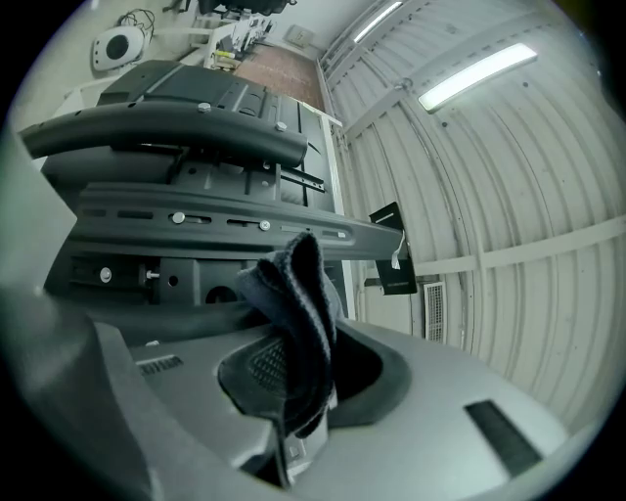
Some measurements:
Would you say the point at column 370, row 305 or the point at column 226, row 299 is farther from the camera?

point at column 370, row 305

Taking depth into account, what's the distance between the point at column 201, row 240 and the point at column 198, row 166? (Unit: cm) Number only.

9.1

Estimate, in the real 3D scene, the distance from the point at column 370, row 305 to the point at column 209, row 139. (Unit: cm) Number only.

154.5

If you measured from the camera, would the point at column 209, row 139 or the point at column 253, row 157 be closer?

point at column 209, row 139

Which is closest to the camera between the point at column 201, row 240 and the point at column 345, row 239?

point at column 201, row 240

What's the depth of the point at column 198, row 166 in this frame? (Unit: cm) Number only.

13.0

